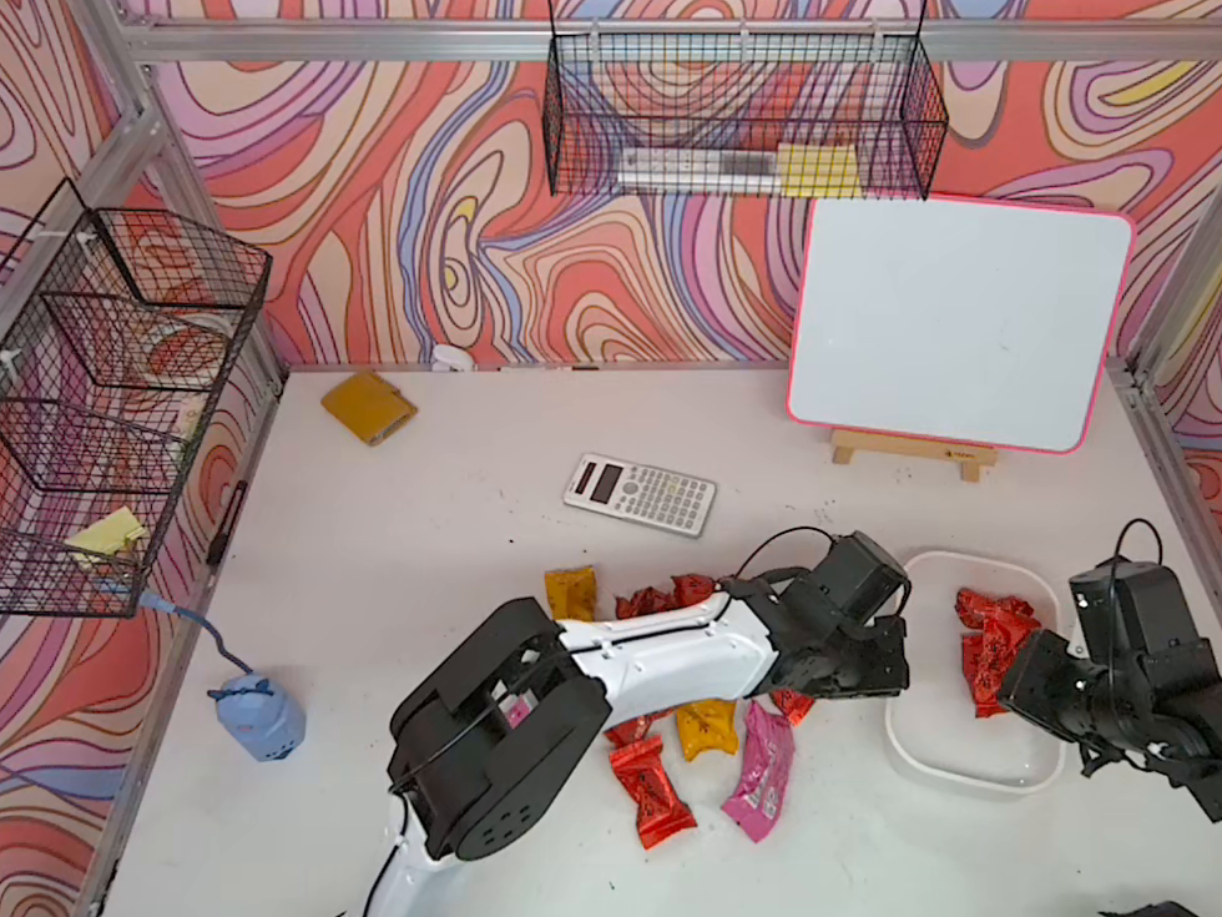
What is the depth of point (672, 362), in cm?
126.6
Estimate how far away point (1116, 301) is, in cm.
100.3
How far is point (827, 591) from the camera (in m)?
0.72
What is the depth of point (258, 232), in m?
1.09
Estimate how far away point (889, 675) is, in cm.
78.8
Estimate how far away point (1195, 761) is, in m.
0.52
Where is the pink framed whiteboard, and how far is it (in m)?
(970, 321), 1.042 m
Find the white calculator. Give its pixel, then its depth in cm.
(625, 492), 108.2 cm
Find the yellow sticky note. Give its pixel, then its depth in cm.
(120, 529), 72.9 cm
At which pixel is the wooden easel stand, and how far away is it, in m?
(973, 462), 1.068 m
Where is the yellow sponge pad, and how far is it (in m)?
(365, 403), 1.181 m
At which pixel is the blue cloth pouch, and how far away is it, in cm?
(269, 726), 85.7 cm
